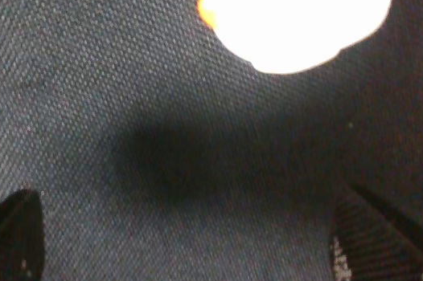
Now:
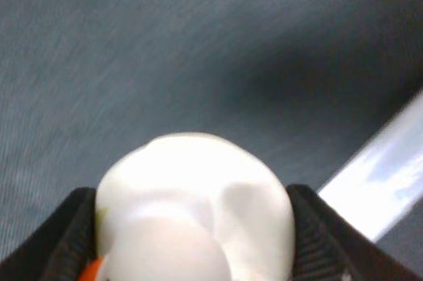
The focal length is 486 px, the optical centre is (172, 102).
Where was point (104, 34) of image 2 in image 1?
out of view
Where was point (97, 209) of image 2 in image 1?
moved
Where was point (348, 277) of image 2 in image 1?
on the gripper
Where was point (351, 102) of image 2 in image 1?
out of view
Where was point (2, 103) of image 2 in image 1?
out of view
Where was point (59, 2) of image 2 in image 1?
out of view
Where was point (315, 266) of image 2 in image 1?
on the gripper
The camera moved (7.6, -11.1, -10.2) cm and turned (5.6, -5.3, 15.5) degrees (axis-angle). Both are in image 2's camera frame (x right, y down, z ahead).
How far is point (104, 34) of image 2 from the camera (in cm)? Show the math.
Match in image 1: out of view, so can't triangulate
Estimated depth ≈ 22.4 cm
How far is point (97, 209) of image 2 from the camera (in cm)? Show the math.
Match in image 1: it moved, so can't triangulate
Estimated depth ≈ 10.9 cm
